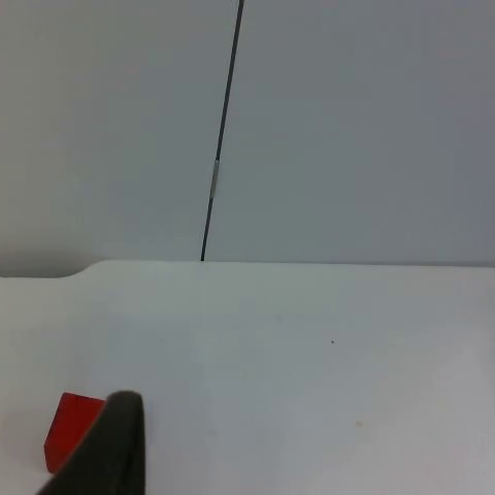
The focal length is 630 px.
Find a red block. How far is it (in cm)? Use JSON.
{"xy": [77, 411], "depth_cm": 52.1}
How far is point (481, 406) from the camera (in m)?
0.615
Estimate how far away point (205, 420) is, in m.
0.581
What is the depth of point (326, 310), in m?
0.690
